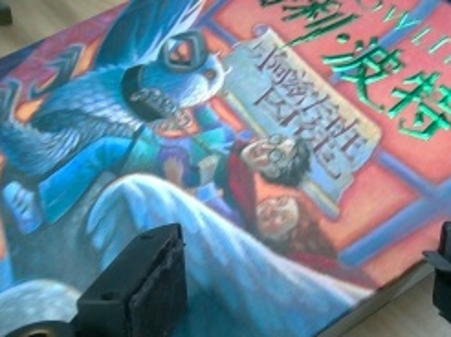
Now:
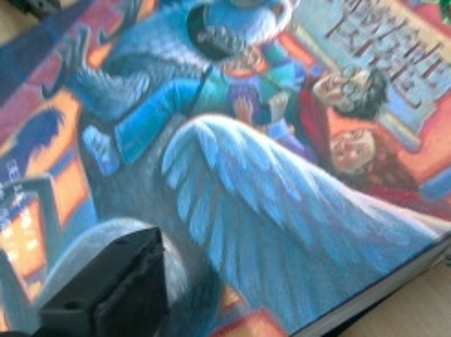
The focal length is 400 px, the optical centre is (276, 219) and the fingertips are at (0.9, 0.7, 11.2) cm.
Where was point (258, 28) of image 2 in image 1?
[191, 92]
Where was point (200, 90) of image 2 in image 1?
[131, 149]
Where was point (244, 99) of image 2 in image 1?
[175, 161]
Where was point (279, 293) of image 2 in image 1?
out of view
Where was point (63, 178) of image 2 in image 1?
out of view
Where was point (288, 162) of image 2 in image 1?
[216, 225]
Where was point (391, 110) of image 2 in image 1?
[314, 179]
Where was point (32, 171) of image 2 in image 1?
out of view
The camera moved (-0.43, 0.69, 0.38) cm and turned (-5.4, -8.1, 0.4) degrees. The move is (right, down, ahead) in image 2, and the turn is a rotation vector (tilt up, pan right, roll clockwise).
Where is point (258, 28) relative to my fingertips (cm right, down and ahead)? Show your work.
In image 1: (191, 92)
Lens distortion: small
With the camera's turn undone = (191, 92) rotated by (5.4, 8.1, -0.4) degrees = (246, 53)
Shift in y = 53 - 28 = 25 px
Pixels from centre = 53 - 219 = -166 px
Depth = (focal length * move down - pixels from centre * move ahead) / shift = (400 * 0.69 - (-166) * 0.38) / 25 = (276 - (-63.08)) / 25 = 339.08 / 25 = 13.6 cm
Right of the camera = (x - centre x) * depth / focal length = (258 - 276) * 13.6 / 400 = -0.6 cm
Down from the camera = (y - centre y) * depth / focal length = (28 - 219) * 13.6 / 400 = -6.5 cm
Offset = (right, down, depth) - fingertips = (-0.6, -6.5, 13.6) - (0.9, 0.7, 11.2) = (-1.5, -7.2, 2.4) cm
Between the fingers? no
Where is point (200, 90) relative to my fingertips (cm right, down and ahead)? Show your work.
In image 1: (131, 149)
Lens distortion: small
With the camera's turn undone = (131, 149) rotated by (5.4, 8.1, -0.4) degrees = (189, 114)
Shift in y = 114 - 90 = 24 px
Pixels from centre = 114 - 219 = -105 px
Depth = (focal length * move down - pixels from centre * move ahead) / shift = (400 * 0.69 - (-105) * 0.38) / 24 = (276 - (-39.9)) / 24 = 315.9 / 24 = 13.2 cm
Right of the camera = (x - centre x) * depth / focal length = (200 - 276) * 13.2 / 400 = -2.5 cm
Down from the camera = (y - centre y) * depth / focal length = (90 - 219) * 13.2 / 400 = -4.3 cm
Offset = (right, down, depth) - fingertips = (-2.5, -4.3, 13.2) - (0.9, 0.7, 11.2) = (-3.4, -5.0, 2.0) cm
Between the fingers? no
